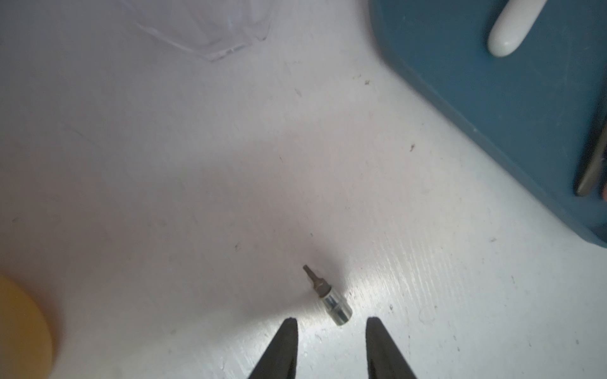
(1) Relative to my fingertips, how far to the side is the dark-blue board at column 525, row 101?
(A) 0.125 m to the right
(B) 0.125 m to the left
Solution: A
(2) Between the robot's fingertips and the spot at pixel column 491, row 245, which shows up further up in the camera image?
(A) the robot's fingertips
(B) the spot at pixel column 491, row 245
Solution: B
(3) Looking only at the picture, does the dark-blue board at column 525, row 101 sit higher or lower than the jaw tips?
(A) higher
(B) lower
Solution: A
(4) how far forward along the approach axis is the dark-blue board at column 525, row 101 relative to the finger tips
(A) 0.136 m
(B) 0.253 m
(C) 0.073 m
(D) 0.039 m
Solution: C
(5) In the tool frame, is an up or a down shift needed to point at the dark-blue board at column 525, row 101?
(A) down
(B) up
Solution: B
